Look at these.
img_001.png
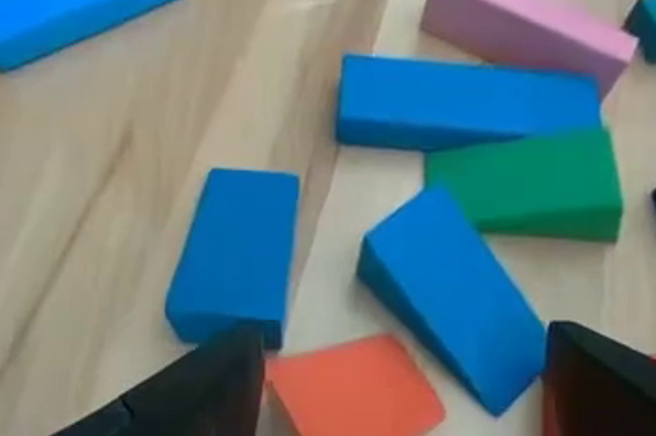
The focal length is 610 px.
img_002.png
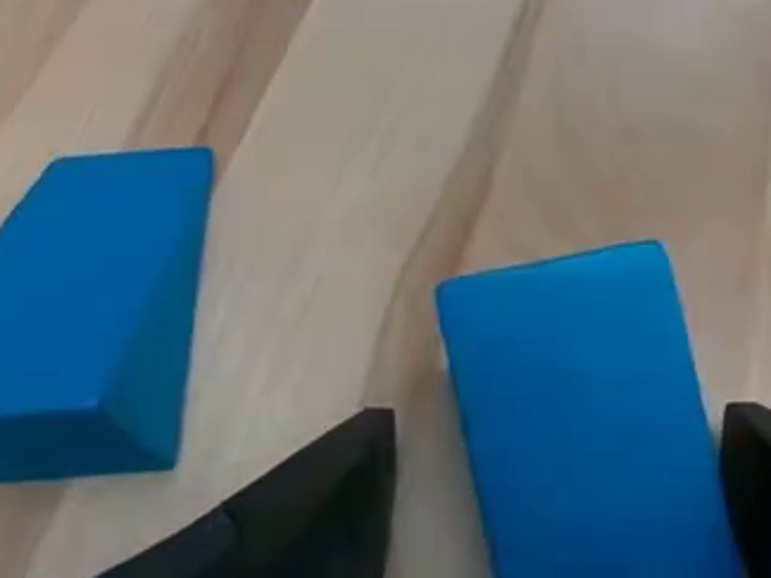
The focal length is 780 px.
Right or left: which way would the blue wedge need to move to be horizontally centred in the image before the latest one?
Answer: left
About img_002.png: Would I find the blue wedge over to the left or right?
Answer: left
